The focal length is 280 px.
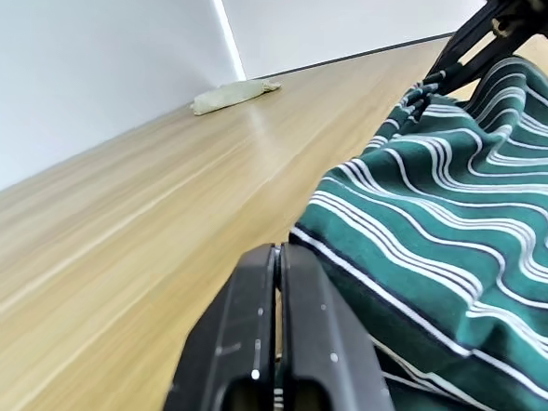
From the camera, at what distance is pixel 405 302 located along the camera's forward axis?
79 mm

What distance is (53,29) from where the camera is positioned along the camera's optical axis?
0.56 m

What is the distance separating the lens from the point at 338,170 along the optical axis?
0.14 m

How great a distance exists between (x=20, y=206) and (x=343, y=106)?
0.53 m

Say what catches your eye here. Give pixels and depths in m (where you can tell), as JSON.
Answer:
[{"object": "white wall", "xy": [92, 60], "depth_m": 0.615}, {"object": "small pale wad", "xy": [237, 95]}]

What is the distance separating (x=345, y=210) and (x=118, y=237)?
0.25 m

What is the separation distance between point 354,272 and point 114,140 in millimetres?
745

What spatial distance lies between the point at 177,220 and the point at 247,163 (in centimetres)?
11.7

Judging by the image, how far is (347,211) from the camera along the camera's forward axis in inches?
4.02

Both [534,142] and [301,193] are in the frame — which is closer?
[534,142]

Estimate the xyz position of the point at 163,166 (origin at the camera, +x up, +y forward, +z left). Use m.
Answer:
(0.057, 0.420, 0.164)

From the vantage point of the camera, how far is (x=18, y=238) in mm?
346

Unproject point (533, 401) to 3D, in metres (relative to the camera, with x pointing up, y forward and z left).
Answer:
(-0.053, 0.072, -0.070)

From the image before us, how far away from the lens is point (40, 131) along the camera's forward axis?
1.839 ft

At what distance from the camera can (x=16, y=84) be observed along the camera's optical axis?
0.52 m

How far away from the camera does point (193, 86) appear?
2.707ft

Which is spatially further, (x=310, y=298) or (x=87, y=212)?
(x=87, y=212)

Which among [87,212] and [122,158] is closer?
[87,212]
